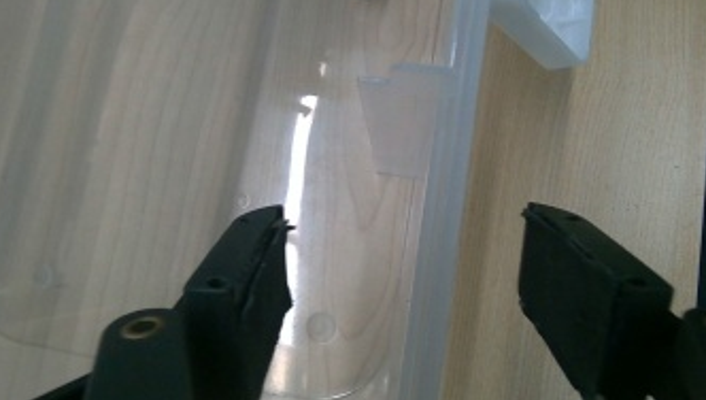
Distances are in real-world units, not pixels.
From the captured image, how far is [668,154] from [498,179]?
67 mm

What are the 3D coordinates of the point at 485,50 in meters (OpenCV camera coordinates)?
(0.056, -0.063, 0.196)

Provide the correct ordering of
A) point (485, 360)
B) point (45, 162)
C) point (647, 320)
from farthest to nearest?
point (45, 162) → point (485, 360) → point (647, 320)

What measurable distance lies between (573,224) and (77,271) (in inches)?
7.68

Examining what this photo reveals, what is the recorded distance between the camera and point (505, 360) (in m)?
0.175

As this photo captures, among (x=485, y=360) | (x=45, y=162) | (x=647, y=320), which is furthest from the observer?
(x=45, y=162)

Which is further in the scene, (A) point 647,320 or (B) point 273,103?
(B) point 273,103

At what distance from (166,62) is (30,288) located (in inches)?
4.49

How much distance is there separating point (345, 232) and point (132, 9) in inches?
5.68

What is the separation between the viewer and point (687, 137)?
182 millimetres

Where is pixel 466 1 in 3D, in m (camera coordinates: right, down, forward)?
(0.049, -0.086, 0.201)

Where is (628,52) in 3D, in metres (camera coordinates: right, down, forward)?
(0.114, -0.061, 0.190)

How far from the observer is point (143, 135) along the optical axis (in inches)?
8.08

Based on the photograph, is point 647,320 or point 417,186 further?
point 417,186

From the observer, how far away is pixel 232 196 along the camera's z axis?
0.198 metres

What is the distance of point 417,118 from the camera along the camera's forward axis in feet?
0.638

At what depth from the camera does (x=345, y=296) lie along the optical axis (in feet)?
0.615

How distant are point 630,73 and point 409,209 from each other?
106 mm

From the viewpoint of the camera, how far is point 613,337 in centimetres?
7.1

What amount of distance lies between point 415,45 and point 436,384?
0.458 feet

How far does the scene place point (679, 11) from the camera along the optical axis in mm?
190

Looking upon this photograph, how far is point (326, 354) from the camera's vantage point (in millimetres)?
184
